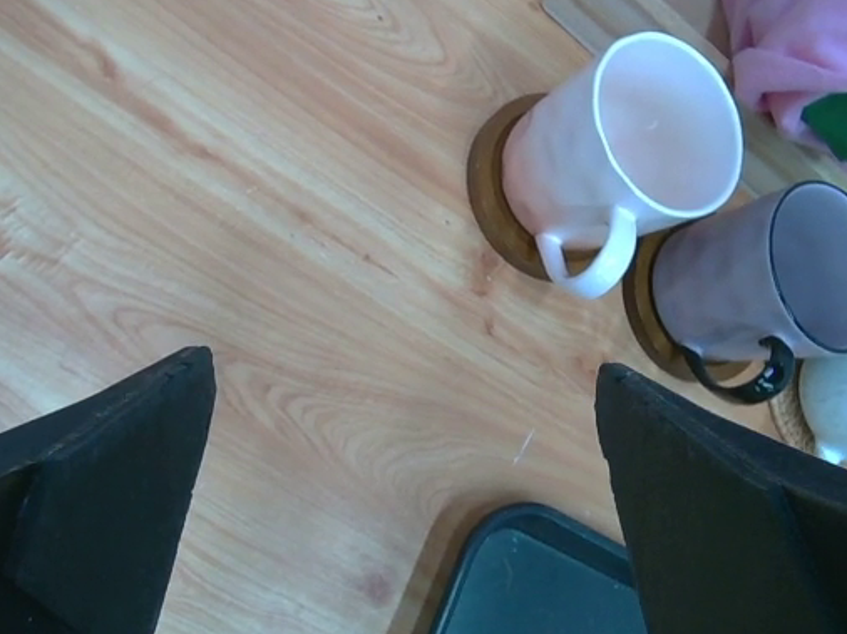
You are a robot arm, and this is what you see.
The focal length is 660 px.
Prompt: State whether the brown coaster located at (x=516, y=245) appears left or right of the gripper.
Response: right

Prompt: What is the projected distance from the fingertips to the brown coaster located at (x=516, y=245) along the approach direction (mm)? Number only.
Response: 165

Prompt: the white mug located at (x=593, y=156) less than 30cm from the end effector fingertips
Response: yes

